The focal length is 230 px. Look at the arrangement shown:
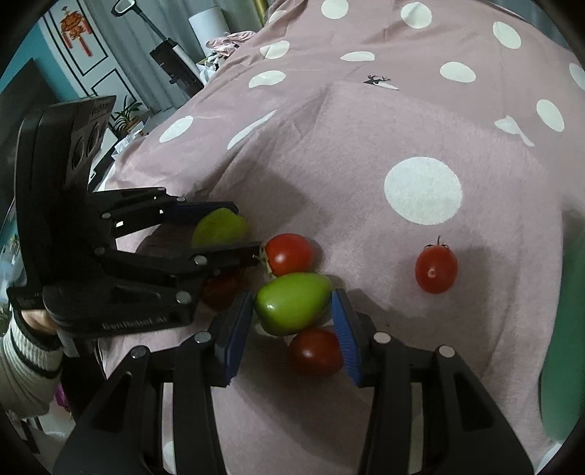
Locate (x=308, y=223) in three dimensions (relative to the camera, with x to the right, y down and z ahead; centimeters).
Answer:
(1.1, -1.2, 16.8)

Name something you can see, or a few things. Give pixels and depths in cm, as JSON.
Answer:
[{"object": "lone tomato", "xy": [435, 269], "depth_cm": 10.7}, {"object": "shiny green fruit", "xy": [293, 301], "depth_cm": 10.4}]

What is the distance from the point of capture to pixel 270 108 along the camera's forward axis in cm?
25.2

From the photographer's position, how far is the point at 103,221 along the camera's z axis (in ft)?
0.351

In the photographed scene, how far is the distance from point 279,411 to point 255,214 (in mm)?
147

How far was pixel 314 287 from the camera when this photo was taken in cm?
11.0

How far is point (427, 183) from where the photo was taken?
15.6cm

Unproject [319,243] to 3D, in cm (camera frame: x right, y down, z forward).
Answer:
(1.8, 0.4, 15.7)

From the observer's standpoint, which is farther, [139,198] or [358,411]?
[139,198]

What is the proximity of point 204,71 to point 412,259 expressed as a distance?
75.3cm

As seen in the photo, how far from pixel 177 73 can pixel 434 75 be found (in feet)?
4.297

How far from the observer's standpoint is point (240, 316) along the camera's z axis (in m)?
0.091

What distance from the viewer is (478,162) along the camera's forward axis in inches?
5.53

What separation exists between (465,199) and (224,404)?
227 millimetres

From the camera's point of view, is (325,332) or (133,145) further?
(133,145)

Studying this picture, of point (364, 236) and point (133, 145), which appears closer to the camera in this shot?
point (364, 236)

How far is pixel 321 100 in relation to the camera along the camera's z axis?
0.704 feet

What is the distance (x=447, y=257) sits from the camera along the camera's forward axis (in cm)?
10.6
